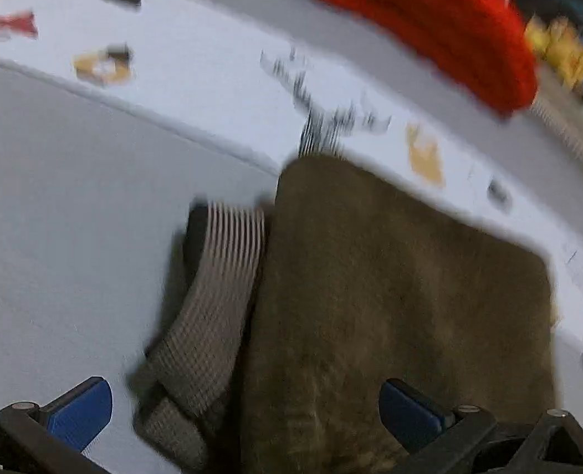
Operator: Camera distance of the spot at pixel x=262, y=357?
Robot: 19.1 centimetres.
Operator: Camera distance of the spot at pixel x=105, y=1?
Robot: 42.9 centimetres.
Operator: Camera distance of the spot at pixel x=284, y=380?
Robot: 18.3 centimetres.
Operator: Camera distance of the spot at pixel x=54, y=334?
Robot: 20.1 centimetres.
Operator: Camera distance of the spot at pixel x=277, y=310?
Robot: 20.6 centimetres.
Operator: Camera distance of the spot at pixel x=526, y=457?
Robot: 6.8 centimetres.
